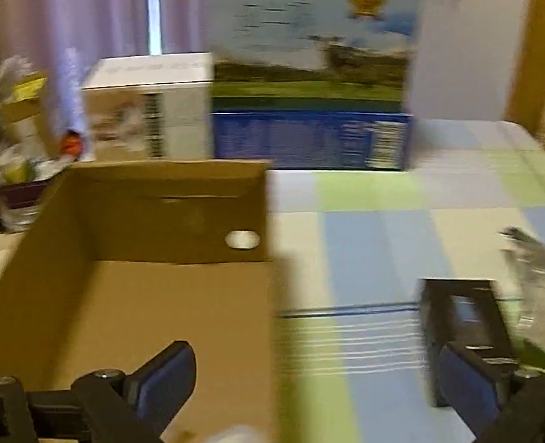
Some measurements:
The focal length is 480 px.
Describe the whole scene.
An open, brown cardboard box sits at the left of a table covered with a pastel checked cloth, with a small black box to the right. Behind them are a white box and a larger blue box with a landscape picture on it, in front of a curtain and a pale wall. Parts of a gripper show along the bottom edge.
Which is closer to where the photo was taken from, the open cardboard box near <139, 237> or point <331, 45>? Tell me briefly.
The nearer one is the open cardboard box near <139, 237>.
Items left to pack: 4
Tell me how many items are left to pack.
4 items
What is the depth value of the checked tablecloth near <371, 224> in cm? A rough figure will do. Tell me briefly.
Maybe 60 cm.
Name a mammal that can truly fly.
A bat is a mammal that can truly fly.
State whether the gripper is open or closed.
Open
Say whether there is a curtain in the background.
Yes, there is.
